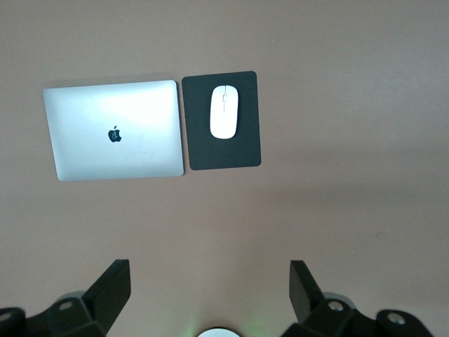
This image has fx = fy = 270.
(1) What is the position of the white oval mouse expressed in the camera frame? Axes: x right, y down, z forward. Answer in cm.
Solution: -0.3, -13.0, 58.5
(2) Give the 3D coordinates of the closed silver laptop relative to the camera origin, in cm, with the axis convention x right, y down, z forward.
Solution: -25.6, -9.5, 61.2
